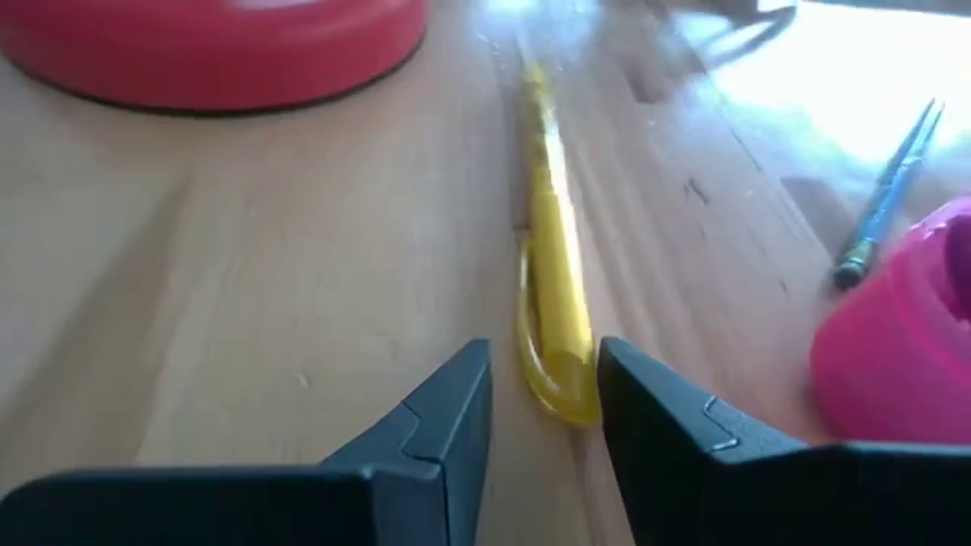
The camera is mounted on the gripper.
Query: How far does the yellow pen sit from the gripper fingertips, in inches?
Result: 0.3 inches
